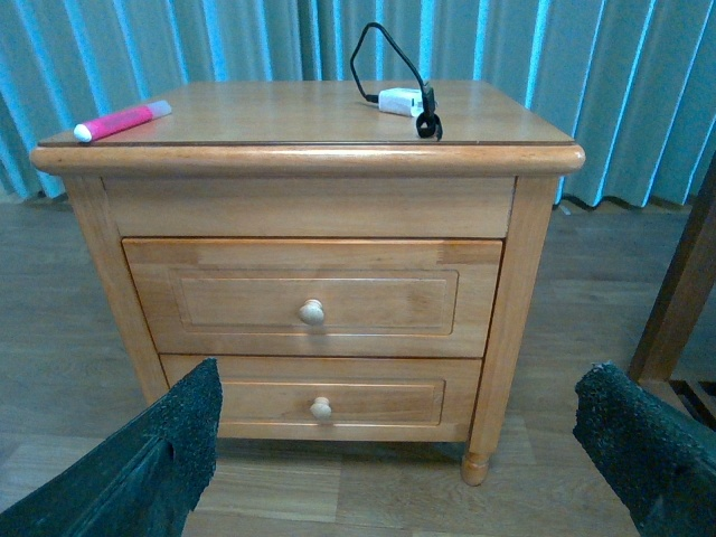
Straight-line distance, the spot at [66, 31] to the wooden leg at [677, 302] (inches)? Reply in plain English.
From the spot at [66, 31] to the wooden leg at [677, 302] it is 63 inches.
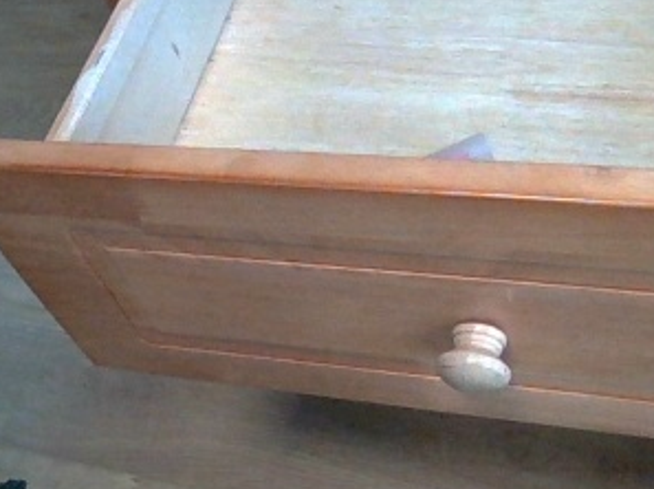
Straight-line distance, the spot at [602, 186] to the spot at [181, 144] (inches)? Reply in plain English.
From the spot at [602, 186] to the spot at [181, 144] it is 10 inches.
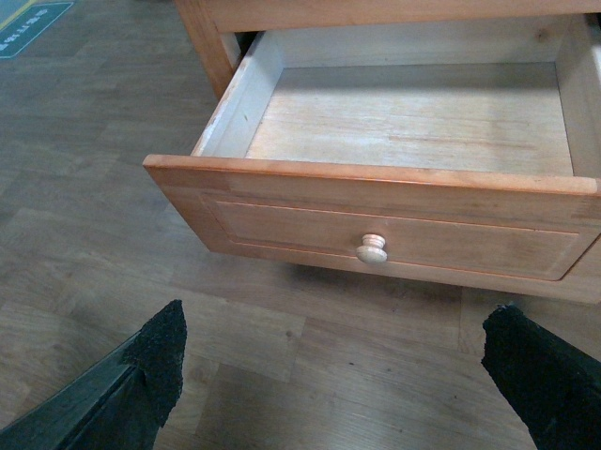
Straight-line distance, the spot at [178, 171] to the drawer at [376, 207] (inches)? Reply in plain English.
From the spot at [178, 171] to the drawer at [376, 207] it is 6 inches.
